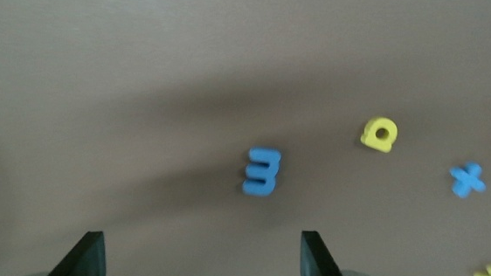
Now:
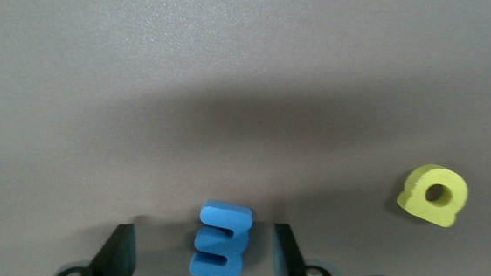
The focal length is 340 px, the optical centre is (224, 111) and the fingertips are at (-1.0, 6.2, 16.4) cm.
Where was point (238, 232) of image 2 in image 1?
[272, 164]
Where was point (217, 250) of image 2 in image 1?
[260, 176]
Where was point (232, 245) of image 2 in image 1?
[269, 172]
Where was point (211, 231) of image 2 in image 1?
[255, 165]
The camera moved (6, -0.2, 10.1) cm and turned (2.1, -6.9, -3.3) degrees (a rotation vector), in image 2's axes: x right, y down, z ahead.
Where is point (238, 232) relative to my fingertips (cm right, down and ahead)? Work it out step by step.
In image 1: (272, 164)
Lens distortion: small
Without the rotation = (272, 164) rotated by (-2.1, 6.9, 3.3) degrees = (312, 182)
Parallax in x = 312 - 238 = 74 px
Pixels from centre = 312 - 224 = 88 px
Depth = (focal length × move right - pixels from centre × move ahead) / parallax = (340 × 6 - 88 × 10.1) / 74 = (2040 - 888.8) / 74 = 1151.2 / 74 = 15.6 cm
Right of the camera = (x - centre x) × depth / focal length = (238 - 224) × 15.6 / 340 = 0.6 cm
Down from the camera = (y - centre y) × depth / focal length = (232 - 111) × 15.6 / 340 = 5.6 cm
Offset = (right, down, depth) - fingertips = (0.6, 5.6, 15.6) - (-1.0, 6.2, 16.4) = (1.6, -0.6, -0.8) cm
If I closed now, would that point be between the fingertips? yes
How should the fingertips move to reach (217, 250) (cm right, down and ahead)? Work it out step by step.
In image 1: (260, 176)
Lens distortion: small
Without the rotation = (260, 176) rotated by (-2.1, 6.9, 3.3) degrees = (298, 194)
Parallax in x = 298 - 217 = 81 px
Pixels from centre = 298 - 224 = 74 px
Depth = (focal length × move right - pixels from centre × move ahead) / parallax = (340 × 6 - 74 × 10.1) / 81 = (2040 - 747.4) / 81 = 1292.6 / 81 = 16.0 cm
Right of the camera = (x - centre x) × depth / focal length = (217 - 224) × 16.0 / 340 = -0.3 cm
Down from the camera = (y - centre y) × depth / focal length = (250 - 111) × 16.0 / 340 = 6.5 cm
Offset = (right, down, depth) - fingertips = (-0.3, 6.5, 16.0) - (-1.0, 6.2, 16.4) = (0.7, 0.3, -0.4) cm
If I closed now, would that point be between the fingertips? yes
